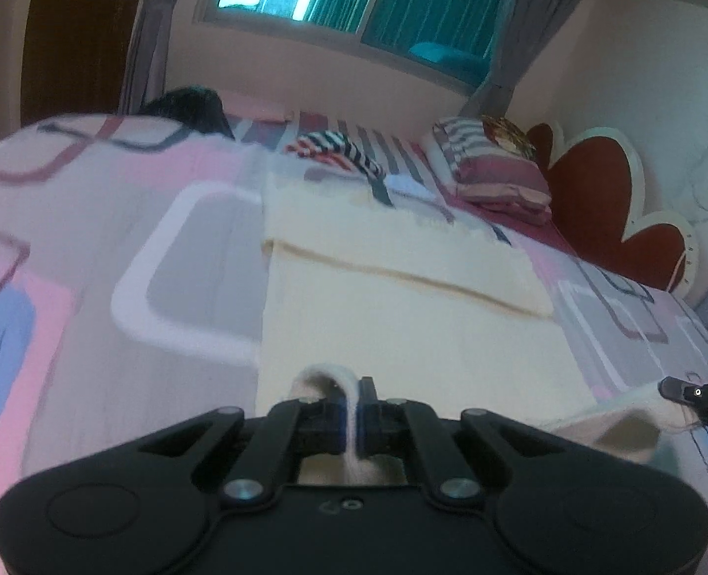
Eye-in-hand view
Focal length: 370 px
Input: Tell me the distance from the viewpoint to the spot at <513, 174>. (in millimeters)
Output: 1414
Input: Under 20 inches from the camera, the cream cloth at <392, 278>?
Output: Yes
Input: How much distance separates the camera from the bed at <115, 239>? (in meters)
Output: 0.271
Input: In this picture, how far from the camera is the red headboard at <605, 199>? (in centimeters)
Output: 133.0
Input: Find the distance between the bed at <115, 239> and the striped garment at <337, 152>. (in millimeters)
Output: 779
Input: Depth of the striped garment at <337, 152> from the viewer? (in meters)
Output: 0.959
